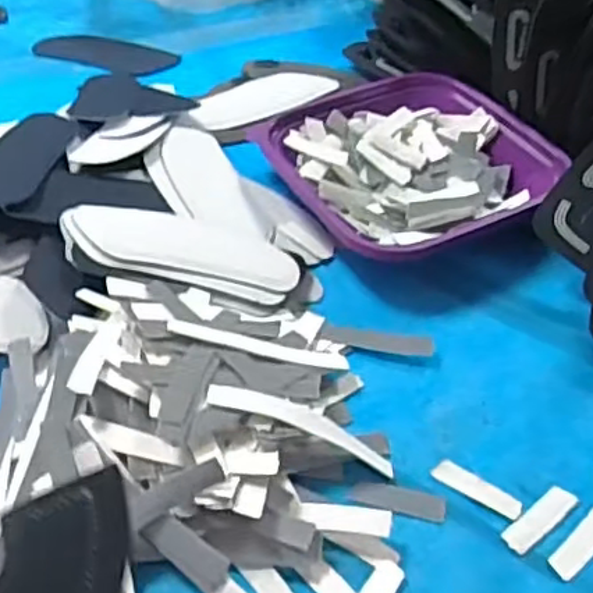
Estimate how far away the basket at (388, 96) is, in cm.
58.3
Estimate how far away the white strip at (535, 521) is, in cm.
40.0
